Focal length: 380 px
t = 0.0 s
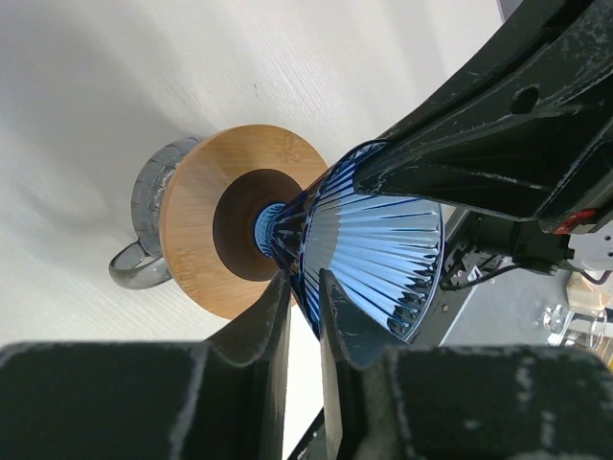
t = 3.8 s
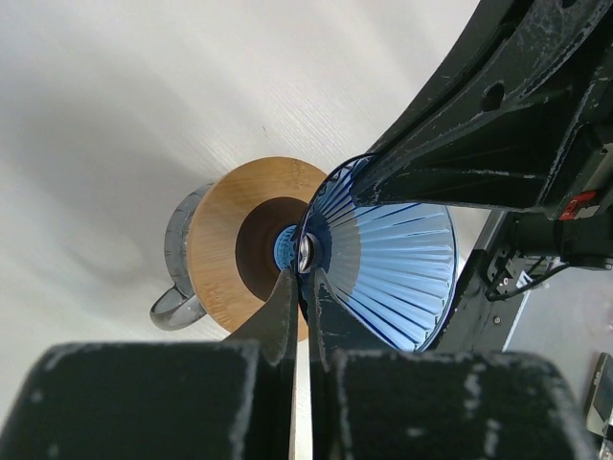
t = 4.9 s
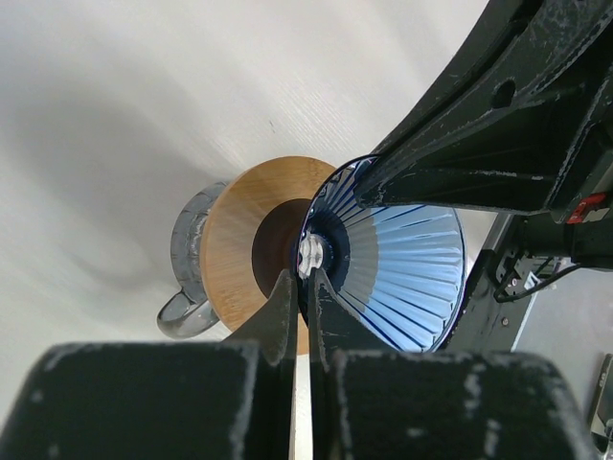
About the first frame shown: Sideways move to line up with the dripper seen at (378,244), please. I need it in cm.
Maybe 3.8 cm to the right.
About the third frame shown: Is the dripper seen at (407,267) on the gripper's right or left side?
That's right.
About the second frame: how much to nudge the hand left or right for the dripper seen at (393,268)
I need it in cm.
Looks like 4.5 cm to the right.
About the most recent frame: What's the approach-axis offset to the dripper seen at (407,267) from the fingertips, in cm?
Around 2.8 cm forward.
